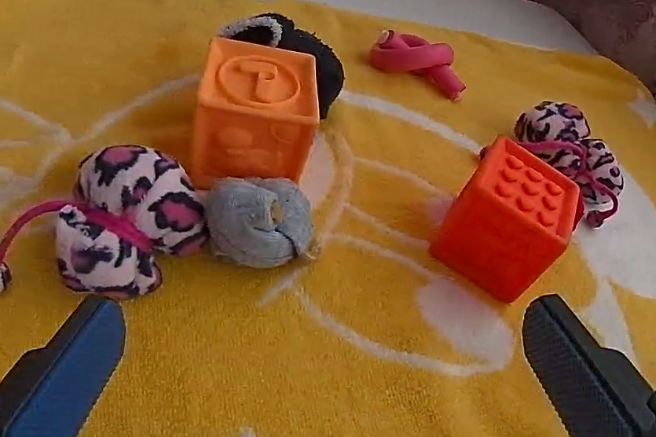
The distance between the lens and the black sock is 0.268 m.
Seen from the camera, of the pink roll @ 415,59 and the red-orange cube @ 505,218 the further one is the pink roll.
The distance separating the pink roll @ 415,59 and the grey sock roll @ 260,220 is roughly 0.209 m.
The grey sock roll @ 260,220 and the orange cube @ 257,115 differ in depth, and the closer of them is the grey sock roll.
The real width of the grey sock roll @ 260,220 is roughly 0.043 m.
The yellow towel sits 0.175 m from the camera.
